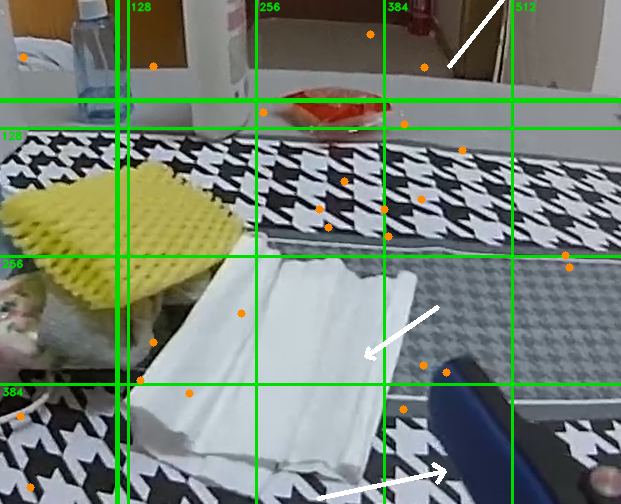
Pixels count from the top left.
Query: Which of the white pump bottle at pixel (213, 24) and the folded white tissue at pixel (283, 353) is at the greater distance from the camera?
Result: Comparing how far the white pump bottle at pixel (213, 24) and the folded white tissue at pixel (283, 353) are from the camera, the farther is the white pump bottle.
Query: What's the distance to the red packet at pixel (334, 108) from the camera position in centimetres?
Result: The z-distance from the camera to the red packet at pixel (334, 108) is 41.7 cm.
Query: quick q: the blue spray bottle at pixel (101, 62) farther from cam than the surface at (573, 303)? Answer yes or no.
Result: Yes
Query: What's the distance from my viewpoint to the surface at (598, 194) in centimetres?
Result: From where the picture was taken, the surface at (598, 194) is about 37.4 cm away.
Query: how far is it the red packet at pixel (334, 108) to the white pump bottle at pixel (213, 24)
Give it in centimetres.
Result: Straight-line distance, the red packet at pixel (334, 108) to the white pump bottle at pixel (213, 24): 10.9 cm.
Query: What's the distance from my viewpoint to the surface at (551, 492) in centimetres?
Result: From where the picture was taken, the surface at (551, 492) is about 7.6 cm away.
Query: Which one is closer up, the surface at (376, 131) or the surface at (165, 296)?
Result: Comparing the surface at (376, 131) with the surface at (165, 296), the nearer to the camera is the surface at (165, 296).
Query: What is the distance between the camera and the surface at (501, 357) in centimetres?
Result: The surface at (501, 357) sits 24.8 cm from the camera.
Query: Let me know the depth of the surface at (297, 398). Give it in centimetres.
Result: From the look of it, the surface at (297, 398) is 22.0 cm from the camera.
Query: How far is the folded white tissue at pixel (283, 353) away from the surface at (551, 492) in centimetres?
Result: Going straight from the folded white tissue at pixel (283, 353) to the surface at (551, 492) covers 16.6 cm.
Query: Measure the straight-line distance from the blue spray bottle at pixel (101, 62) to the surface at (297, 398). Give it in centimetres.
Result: Measured point to point, the blue spray bottle at pixel (101, 62) and the surface at (297, 398) are 32.9 cm apart.
